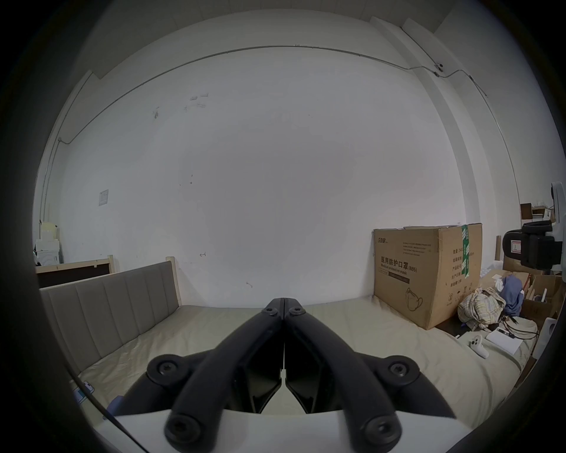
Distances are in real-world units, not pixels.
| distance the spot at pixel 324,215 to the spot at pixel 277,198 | 347 mm |
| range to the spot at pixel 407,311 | 686 mm |
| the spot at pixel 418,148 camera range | 1144 mm |
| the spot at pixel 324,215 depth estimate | 1133 mm |
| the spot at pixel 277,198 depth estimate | 1135 mm |
